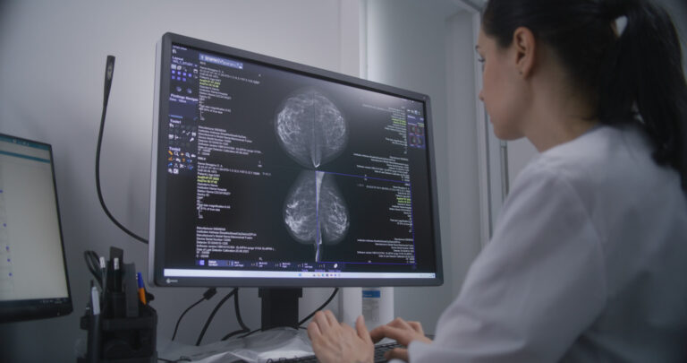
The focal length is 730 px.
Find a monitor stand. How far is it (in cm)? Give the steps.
Position in the image: (279, 306)
Edges: (265, 330), (290, 289)
Size in pixels = √((290 - 265)² + (330 - 289)²) = 48 px
Actual size ≈ 9.1 cm
Distance = focal length · actual size / size in pixels = 730 · 9.1 / 48 = 138.4 cm
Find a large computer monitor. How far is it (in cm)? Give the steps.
Position in the image: (286, 176)
Edges: (155, 135), (436, 219)
Size in pixels = √((436 - 155)² + (219 - 135)²) = 293 px
Actual size ≈ 53.8 cm
Distance = focal length · actual size / size in pixels = 730 · 53.8 / 293 = 134.0 cm
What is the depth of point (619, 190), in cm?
85.3
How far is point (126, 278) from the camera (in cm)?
105.7
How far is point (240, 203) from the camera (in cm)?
127.4
